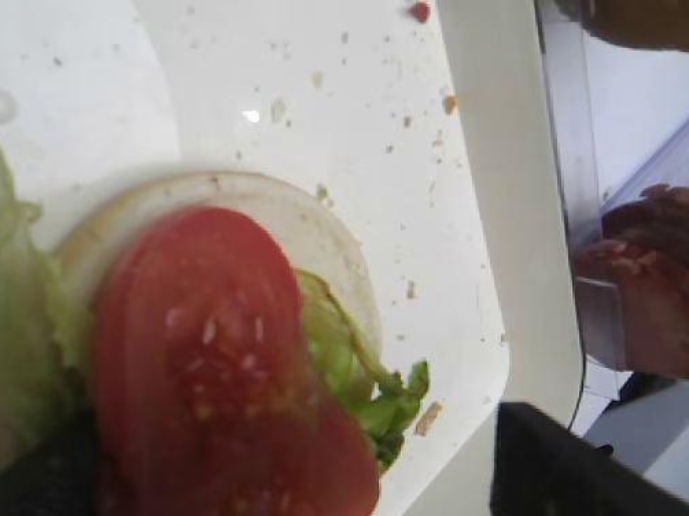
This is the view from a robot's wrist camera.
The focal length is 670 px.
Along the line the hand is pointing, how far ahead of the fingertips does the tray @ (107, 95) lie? 34 millimetres
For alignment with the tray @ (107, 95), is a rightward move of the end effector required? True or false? False
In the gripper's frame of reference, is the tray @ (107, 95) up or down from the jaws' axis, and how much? Up 59 millimetres
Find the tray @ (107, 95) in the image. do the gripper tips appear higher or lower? Lower
